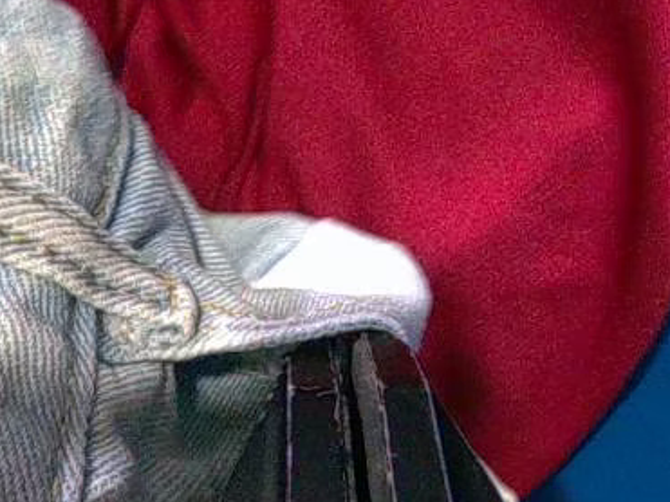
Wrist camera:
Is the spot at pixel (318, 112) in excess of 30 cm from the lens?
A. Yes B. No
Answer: B
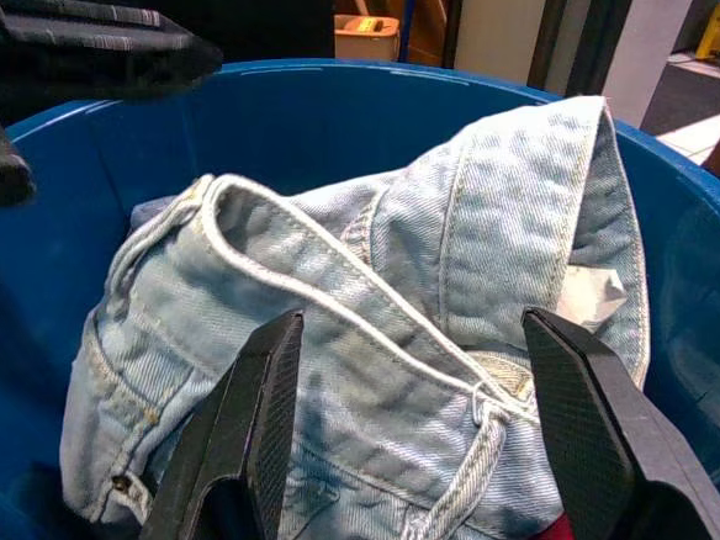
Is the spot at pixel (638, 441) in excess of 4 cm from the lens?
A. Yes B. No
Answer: A
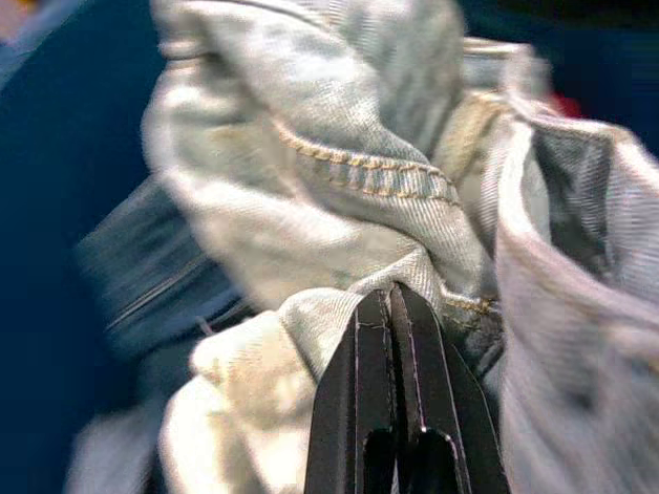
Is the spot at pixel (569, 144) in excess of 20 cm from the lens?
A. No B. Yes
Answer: A
